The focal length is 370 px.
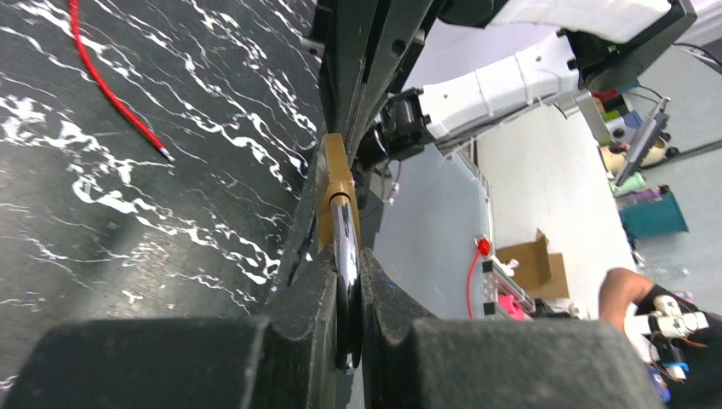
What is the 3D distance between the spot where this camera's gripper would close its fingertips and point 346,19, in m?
0.128

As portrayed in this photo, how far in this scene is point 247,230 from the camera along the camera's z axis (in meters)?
0.423

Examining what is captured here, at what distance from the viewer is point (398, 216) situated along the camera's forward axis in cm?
67.5

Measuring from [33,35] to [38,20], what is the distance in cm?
1.8

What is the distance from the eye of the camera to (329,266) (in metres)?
0.116

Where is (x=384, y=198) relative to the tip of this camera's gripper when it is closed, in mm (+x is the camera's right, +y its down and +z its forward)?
(56, -34, 506)

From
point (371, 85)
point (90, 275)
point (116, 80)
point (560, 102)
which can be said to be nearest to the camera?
point (371, 85)

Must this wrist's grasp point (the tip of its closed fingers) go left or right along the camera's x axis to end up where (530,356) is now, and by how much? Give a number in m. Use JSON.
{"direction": "right", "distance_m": 0.018}

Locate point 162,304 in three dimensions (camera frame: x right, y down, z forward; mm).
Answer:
(-174, 87, 331)

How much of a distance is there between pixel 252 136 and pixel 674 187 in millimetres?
2806

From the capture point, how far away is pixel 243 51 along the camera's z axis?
0.505 metres

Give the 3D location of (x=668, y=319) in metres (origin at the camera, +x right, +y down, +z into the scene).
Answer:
(0.659, 0.234, 0.762)

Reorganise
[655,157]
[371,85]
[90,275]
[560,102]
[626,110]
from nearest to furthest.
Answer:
[371,85] < [90,275] < [560,102] < [655,157] < [626,110]

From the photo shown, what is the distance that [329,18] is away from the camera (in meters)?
0.235

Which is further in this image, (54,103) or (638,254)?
(638,254)

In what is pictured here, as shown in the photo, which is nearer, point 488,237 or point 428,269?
point 428,269

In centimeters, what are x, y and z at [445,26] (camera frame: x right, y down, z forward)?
(18.0, -35.6, 72.1)

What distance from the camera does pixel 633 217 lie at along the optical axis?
7.352 ft

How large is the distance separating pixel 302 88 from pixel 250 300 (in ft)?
1.126

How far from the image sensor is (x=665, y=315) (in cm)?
77.3

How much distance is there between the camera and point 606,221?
2246mm

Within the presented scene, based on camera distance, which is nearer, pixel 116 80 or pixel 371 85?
pixel 371 85

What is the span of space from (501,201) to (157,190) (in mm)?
2744

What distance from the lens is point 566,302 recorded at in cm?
209.7

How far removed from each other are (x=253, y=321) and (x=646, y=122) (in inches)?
34.28

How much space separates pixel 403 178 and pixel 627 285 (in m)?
0.587

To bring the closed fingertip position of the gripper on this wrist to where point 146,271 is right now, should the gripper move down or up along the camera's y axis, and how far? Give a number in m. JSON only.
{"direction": "down", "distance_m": 0.039}
